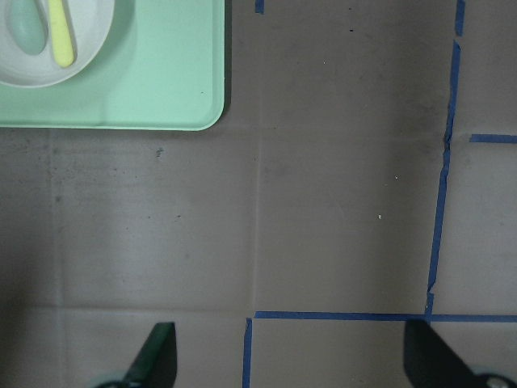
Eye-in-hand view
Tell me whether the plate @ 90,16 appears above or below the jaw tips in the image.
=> above
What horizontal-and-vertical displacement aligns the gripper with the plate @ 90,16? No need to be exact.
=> 21 cm left / 24 cm up
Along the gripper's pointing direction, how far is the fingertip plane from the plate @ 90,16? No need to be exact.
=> 29 cm
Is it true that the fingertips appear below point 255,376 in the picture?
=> no
